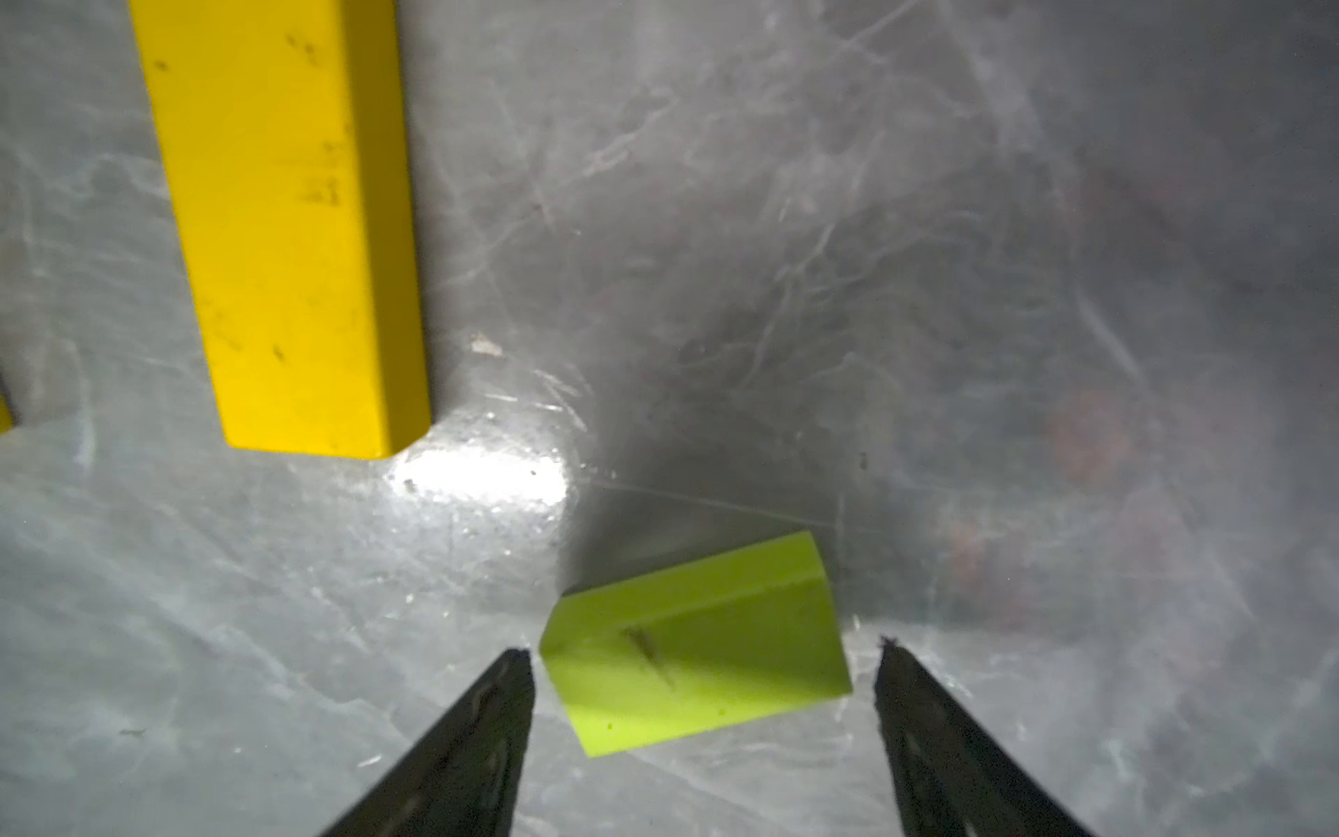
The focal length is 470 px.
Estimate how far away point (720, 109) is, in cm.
8.0
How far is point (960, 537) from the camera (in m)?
0.103
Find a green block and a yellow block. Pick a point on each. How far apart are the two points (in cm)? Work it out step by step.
Green block: pixel (699, 646), depth ≈ 9.4 cm
Yellow block: pixel (272, 79), depth ≈ 6.8 cm
Offset in the image plane ≈ 10.9 cm
Depth offset = 9.4 - 6.8 = 2.6 cm
Total distance = √(offset in the image plane² + depth offset²) = √(10.9² + 2.6²) = 11.2 cm
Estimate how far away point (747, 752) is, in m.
0.122
